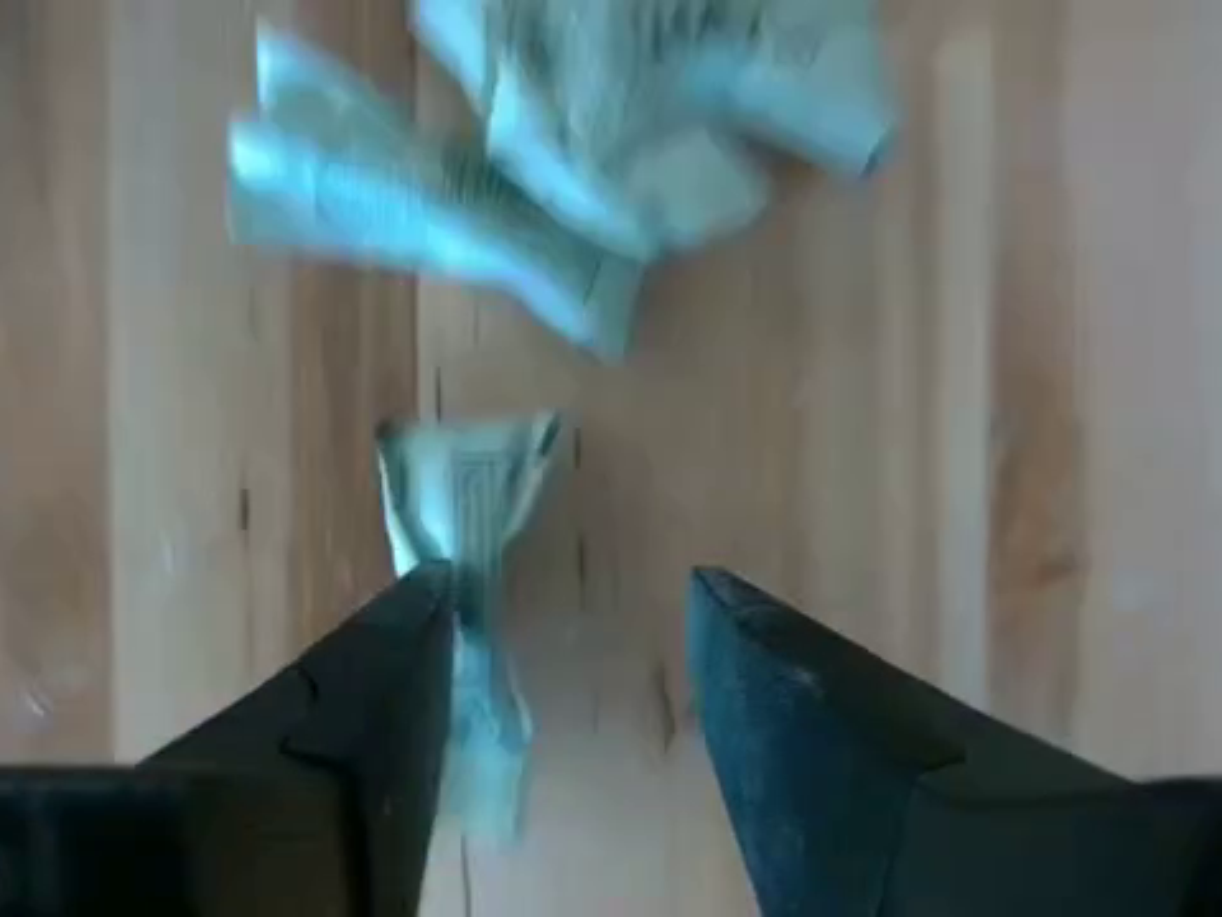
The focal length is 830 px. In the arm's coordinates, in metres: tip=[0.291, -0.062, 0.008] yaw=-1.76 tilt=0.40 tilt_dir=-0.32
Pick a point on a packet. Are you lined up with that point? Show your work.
Packet: at (464, 469)
Where the gripper would land: (570, 599)
Gap right in the picture ≈ -0.015 m
Gap up in the picture ≈ 0.020 m
Picture right, in the arm's axes = (cos(yaw), sin(yaw)) = (cos(-1.76), sin(-1.76)) = (-0.188, -0.982)
Picture up, in the arm's axes = (-sin(yaw), cos(yaw)) = (0.982, -0.188)
Move = gap right × picture right + gap up × picture up = -0.015 × (-0.188, -0.982) + 0.020 × (0.982, -0.188) = (0.022, 0.011) m
Goal = tip + move = (0.291, -0.062) + (0.022, 0.011) = (0.313, -0.051) m
Length of the move = √(0.022² + 0.011²) = 0.025 m
Lined up (within 0.02 m)? 0.025 ≥ 0.02, so no
